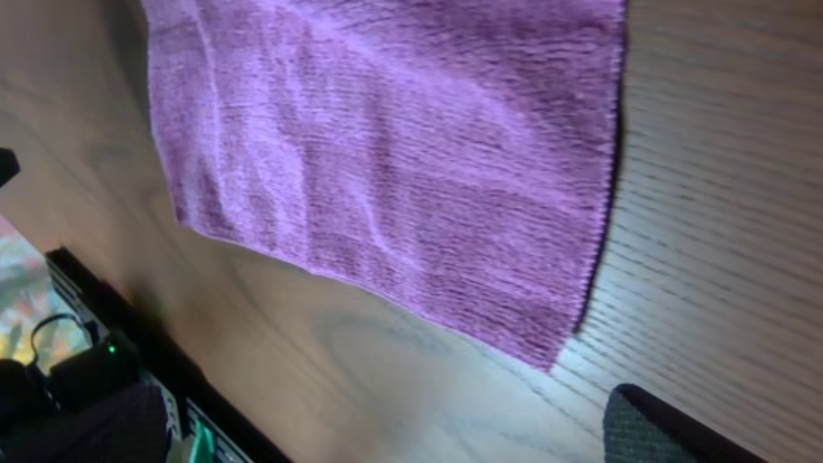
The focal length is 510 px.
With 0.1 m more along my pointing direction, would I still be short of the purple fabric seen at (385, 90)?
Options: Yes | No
Yes
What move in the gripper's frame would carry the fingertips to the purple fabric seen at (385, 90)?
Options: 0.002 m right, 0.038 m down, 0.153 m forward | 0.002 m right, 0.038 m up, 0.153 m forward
0.002 m right, 0.038 m up, 0.153 m forward
